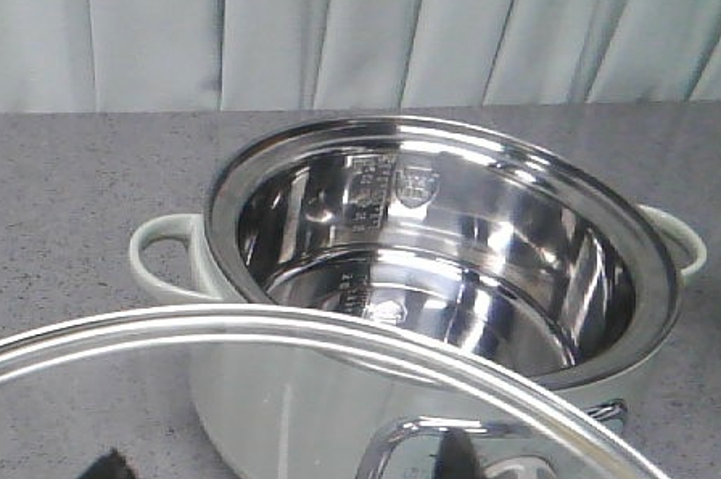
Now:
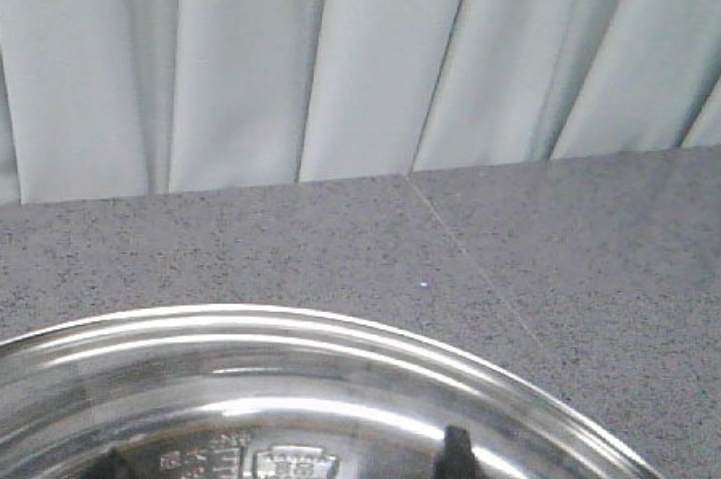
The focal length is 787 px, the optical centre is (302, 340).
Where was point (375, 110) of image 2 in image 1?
[458, 54]
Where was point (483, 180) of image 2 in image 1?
[534, 111]
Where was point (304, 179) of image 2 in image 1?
[405, 105]
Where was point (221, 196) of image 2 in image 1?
[349, 111]
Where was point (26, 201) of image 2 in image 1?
[224, 109]
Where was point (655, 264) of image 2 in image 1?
[656, 163]
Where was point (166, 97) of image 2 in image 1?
[319, 38]
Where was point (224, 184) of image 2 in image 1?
[350, 104]
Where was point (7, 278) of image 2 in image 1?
[219, 147]
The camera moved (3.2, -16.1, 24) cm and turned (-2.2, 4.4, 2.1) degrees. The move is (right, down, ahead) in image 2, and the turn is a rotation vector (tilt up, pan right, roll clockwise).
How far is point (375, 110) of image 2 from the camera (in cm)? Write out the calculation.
Match in image 1: (458, 54)
Lens distortion: small
Corrected for the turn = (458, 54) rotated by (2.2, -4.4, -2.1) degrees = (387, 18)
Parallax in y = 18 - 110 = -92 px
Pixels from centre = 18 - 340 = -322 px
Depth = (focal length * move down - pixels from centre * move ahead) / parallax = (787 * (-16.1) - (-322) * 24) / (-92) = (-12670.7 - (-7728)) / (-92) = -4942.7 / (-92) = 53.7 cm
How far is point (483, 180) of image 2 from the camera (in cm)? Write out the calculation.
Match in image 1: (534, 111)
Lens distortion: small
Corrected for the turn = (534, 111) rotated by (2.2, -4.4, -2.1) degrees = (463, 75)
Parallax in y = 75 - 180 = -105 px
Pixels from centre = 75 - 340 = -265 px
Depth = (focal length * move down - pixels from centre * move ahead) / parallax = (787 * (-16.1) - (-265) * 24) / (-105) = (-12670.7 - (-6360)) / (-105) = -6310.7 / (-105) = 60.1 cm
